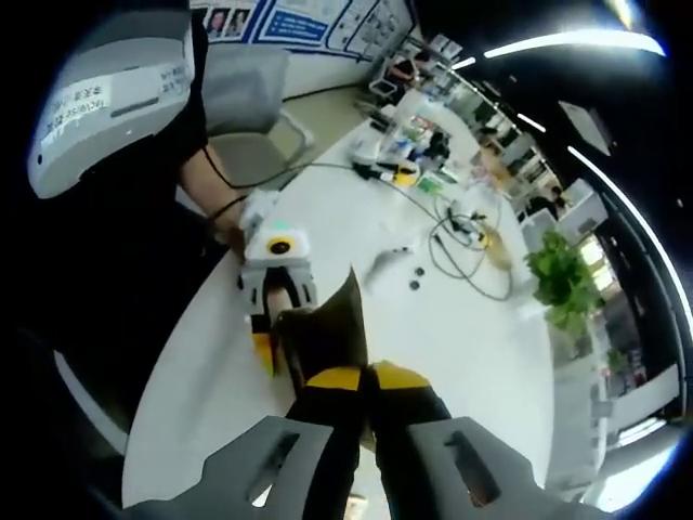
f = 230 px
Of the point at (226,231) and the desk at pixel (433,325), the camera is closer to the point at (226,231).
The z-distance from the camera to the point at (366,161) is 0.601m.
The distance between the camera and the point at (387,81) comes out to 2.797m.
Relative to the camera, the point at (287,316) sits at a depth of 0.173m.
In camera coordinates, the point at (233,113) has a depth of 0.837m.
